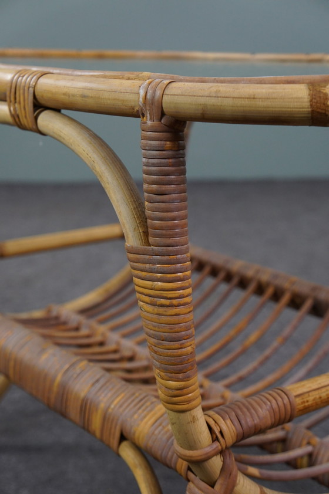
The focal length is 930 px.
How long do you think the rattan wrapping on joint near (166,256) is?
Roughly 21.3 cm at its longest.

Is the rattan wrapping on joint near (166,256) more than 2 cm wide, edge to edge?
yes

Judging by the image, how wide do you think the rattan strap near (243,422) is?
It measures about 2.7 cm.

